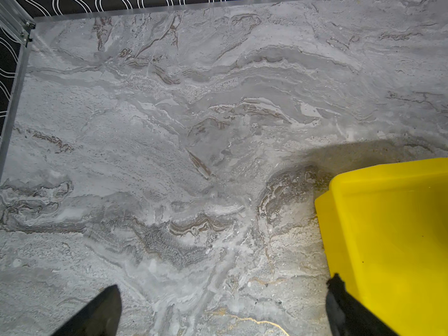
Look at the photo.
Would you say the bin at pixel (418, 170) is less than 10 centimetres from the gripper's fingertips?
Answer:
no
